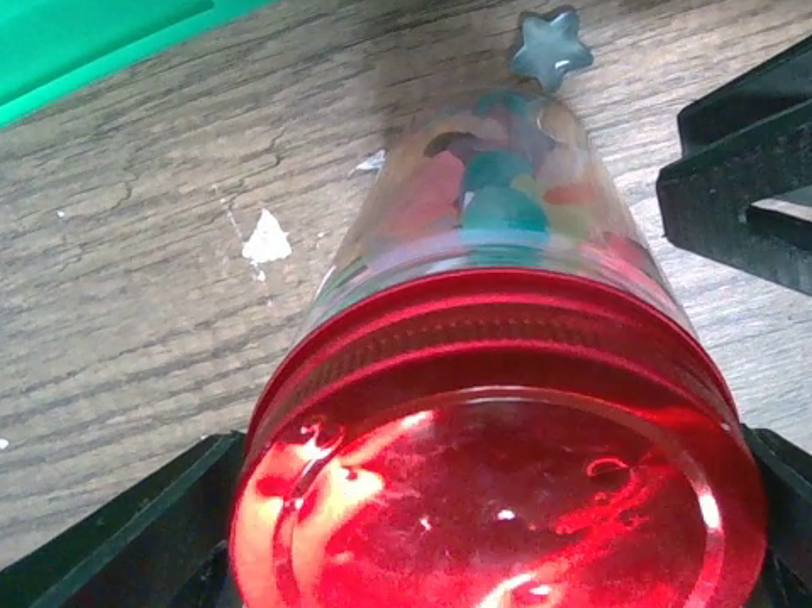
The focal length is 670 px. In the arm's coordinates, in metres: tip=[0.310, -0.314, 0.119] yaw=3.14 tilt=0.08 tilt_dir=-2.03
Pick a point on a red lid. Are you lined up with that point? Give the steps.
Red lid: pixel (497, 510)
Where the gripper would land: (490, 469)
Error right in the image ≈ 0.000 m
Error up in the image ≈ 0.008 m, after correcting for the viewing angle (in raw pixels, the point is below the landing spot)
Image right, in the arm's axes = (cos(yaw), sin(yaw)) = (cos(3.14), sin(3.14)) = (-1.000, 0.002)
Image up, in the arm's axes = (-sin(yaw), cos(yaw)) = (-0.002, -1.000)
Move = error right · image right + error up · image up = 0.000 · (-1.000, 0.002) + 0.008 · (-0.002, -1.000) = (0.000, -0.008) m
New position = tip + move = (0.310, -0.314) + (0.000, -0.008) = (0.310, -0.322) m
Length of the move = √(0.000² + (-0.008)²) = 0.008 m
Lined up (within 0.02 m)? 0.008 < 0.02, so yes
